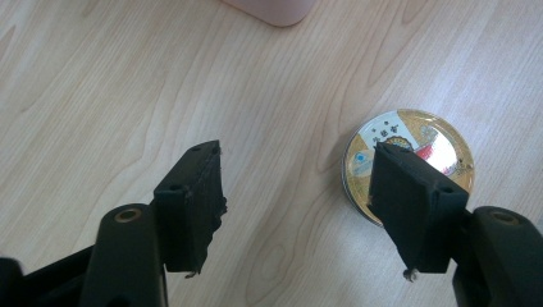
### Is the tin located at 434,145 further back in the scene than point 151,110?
no

